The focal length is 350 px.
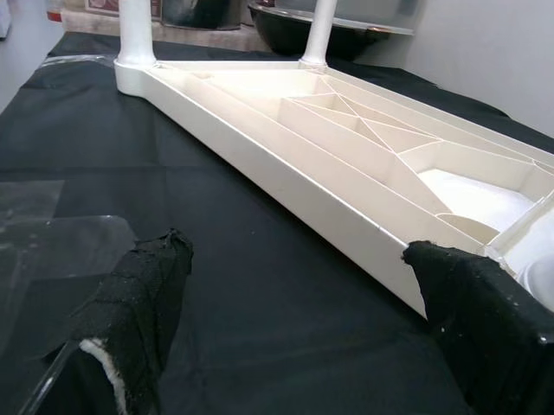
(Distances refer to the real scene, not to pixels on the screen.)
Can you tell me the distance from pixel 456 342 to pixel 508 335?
0.65 inches

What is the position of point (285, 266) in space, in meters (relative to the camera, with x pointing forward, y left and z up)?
(0.233, -0.003, -0.039)

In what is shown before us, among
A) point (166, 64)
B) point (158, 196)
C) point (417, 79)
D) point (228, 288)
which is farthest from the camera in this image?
point (417, 79)

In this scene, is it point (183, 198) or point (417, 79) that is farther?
point (417, 79)

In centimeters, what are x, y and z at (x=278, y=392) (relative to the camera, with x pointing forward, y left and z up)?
(16.3, 0.1, -8.6)

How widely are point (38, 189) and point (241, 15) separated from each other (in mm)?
952

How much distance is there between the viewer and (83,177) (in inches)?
11.03

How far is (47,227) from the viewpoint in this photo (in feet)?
0.750

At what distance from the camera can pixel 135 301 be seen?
0.065 metres

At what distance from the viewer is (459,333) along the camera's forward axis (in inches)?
3.06

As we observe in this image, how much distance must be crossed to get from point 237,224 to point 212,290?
0.066 metres

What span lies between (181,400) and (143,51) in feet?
1.363

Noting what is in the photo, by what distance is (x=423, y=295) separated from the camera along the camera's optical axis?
94 mm

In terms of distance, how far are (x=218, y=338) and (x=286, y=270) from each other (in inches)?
2.63

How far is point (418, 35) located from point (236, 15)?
512mm

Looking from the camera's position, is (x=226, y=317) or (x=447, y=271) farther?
(x=226, y=317)

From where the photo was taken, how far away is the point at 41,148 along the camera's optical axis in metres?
0.305

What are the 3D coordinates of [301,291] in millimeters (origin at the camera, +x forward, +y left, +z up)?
(218, -13, -52)

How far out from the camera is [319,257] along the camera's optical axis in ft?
0.810

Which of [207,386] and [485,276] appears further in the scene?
[207,386]

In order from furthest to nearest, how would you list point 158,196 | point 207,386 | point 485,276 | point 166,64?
point 166,64, point 158,196, point 207,386, point 485,276

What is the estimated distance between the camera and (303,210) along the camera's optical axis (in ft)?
0.853

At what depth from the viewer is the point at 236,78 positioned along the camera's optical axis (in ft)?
1.534
